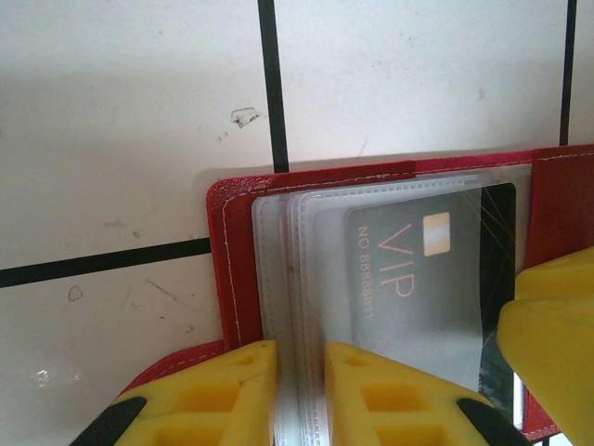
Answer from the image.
Quick one: depth of pixel 484,207 (cm)? Leave out the unit.
Answer:
10.3
Tell me the distance from the camera to pixel 577,416. Give it in cm. Leave out the unit.
Answer:
7.9
Tell me how far into the scene pixel 151,161 sits, measured from the camera. Give it in cm. Leave out the unit.
Answer:
8.4
